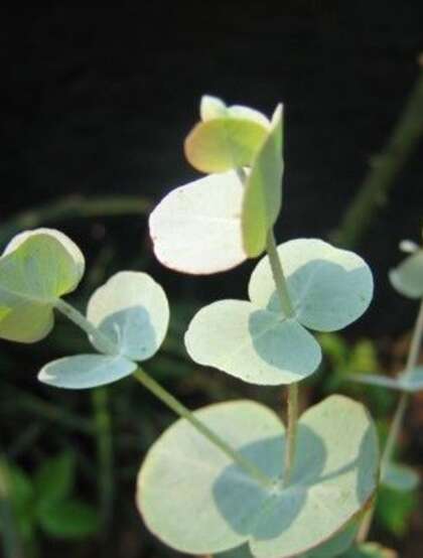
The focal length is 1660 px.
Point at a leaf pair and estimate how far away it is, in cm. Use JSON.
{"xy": [266, 323], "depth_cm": 57.1}
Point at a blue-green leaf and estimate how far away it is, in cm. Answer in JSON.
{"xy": [86, 371], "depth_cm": 58.1}
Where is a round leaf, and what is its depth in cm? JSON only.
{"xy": [264, 189], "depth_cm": 50.7}
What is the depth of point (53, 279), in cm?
56.6
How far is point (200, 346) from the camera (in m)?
0.560
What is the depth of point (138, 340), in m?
0.594
